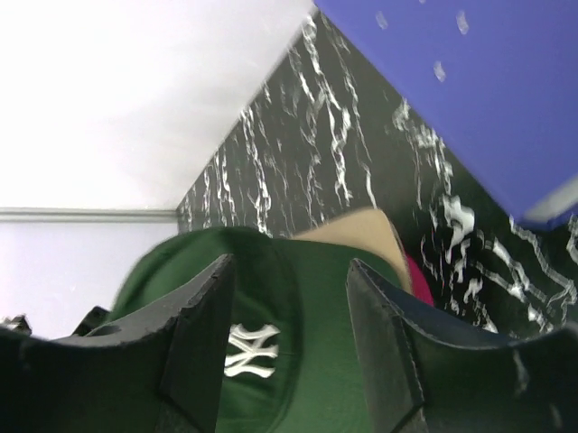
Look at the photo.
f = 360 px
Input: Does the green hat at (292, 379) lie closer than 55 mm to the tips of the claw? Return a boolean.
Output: False
